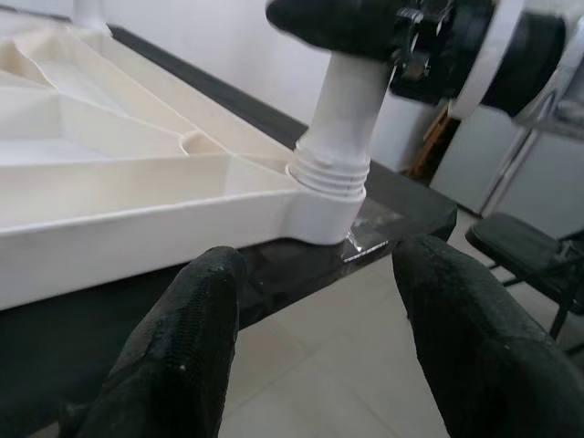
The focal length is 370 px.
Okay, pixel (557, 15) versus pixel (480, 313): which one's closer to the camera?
Pixel (480, 313)

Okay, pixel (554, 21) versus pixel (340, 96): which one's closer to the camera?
Pixel (554, 21)

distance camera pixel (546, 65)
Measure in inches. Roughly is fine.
7 in

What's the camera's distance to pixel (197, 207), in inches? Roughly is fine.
7 in

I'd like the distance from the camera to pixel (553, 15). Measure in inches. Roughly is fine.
7 in

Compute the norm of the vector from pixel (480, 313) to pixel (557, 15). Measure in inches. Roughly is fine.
7 in

